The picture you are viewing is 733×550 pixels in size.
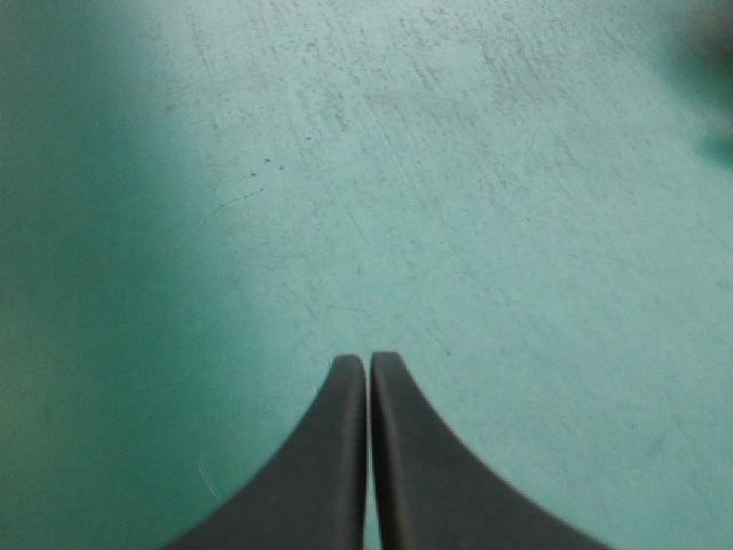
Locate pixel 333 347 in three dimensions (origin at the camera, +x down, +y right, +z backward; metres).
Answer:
(0.047, -0.013, -0.264)

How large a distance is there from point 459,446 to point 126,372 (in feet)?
0.69

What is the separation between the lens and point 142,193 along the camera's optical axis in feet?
1.03

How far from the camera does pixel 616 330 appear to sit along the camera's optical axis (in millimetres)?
274

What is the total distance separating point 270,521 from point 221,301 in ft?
0.72

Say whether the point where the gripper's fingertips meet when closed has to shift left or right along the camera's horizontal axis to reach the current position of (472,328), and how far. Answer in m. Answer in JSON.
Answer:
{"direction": "right", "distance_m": 0.051}

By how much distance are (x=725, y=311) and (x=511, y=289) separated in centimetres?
10.4

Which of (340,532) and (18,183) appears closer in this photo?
(340,532)

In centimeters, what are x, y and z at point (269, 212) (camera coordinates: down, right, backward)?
(-1.9, -5.0, -30.9)

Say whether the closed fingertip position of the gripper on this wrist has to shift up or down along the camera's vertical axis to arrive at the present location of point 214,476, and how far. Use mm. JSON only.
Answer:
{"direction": "down", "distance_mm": 61}

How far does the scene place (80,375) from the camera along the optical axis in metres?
0.25

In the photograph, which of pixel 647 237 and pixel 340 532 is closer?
pixel 340 532

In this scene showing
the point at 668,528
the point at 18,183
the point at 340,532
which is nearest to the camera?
the point at 340,532

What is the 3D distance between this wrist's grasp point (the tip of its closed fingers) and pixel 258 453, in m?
0.14

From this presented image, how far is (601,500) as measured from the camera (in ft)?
0.75

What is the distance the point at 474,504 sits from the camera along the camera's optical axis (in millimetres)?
66

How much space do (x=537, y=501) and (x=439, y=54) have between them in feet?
0.95

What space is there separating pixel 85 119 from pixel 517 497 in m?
0.35

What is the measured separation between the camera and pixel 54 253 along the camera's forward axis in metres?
0.29

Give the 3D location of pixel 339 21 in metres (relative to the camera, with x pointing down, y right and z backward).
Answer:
(-0.164, -0.016, -0.414)

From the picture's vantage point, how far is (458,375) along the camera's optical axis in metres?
0.26

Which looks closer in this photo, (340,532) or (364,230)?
(340,532)

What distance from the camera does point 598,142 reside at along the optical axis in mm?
348

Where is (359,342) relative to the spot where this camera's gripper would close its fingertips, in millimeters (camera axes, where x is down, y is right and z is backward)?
(13, -3, -146)

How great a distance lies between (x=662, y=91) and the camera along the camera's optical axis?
37.7 cm

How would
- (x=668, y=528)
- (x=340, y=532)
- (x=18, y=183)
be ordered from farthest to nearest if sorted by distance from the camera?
(x=18, y=183), (x=668, y=528), (x=340, y=532)

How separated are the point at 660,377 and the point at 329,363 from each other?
0.495 feet
